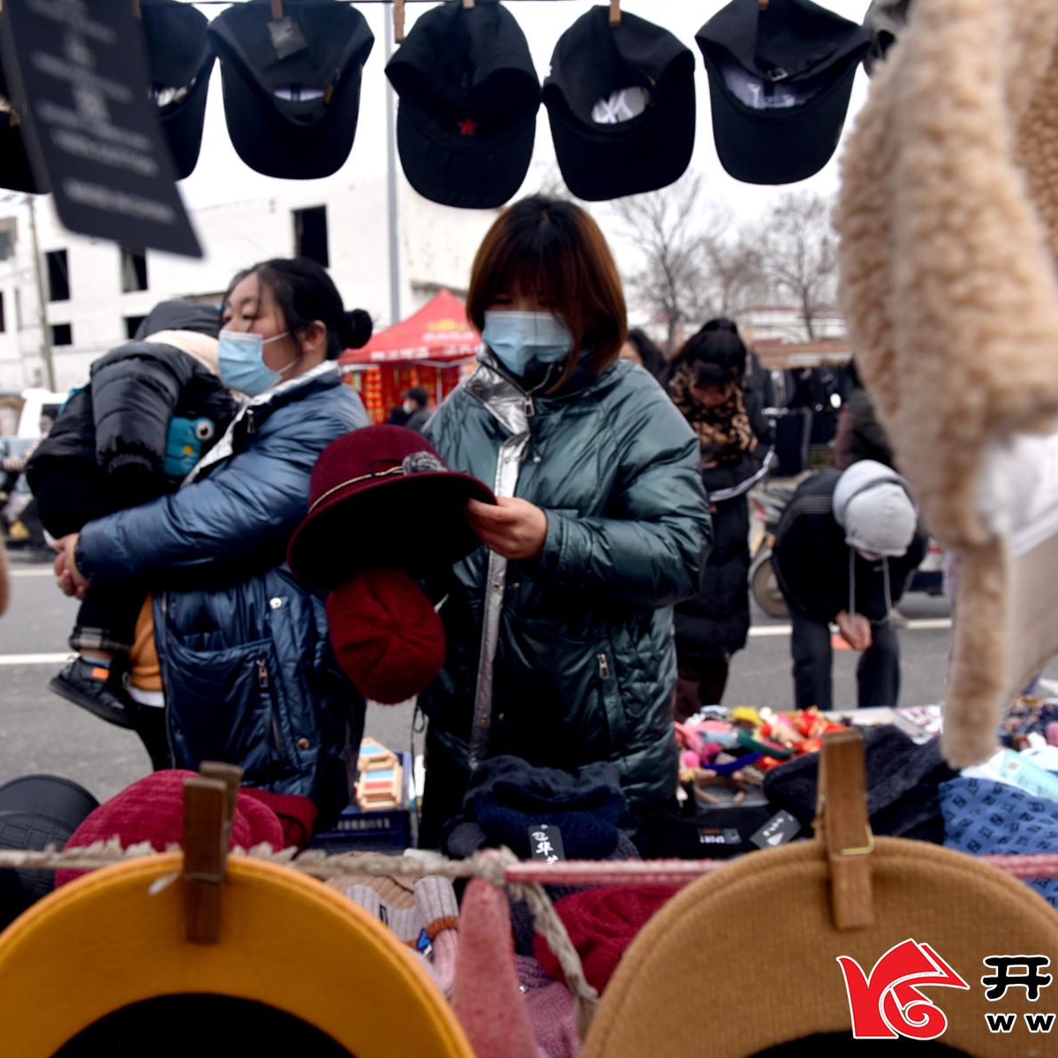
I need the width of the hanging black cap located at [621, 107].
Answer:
~18.5 cm
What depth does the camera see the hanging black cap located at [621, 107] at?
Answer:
~153.6 cm
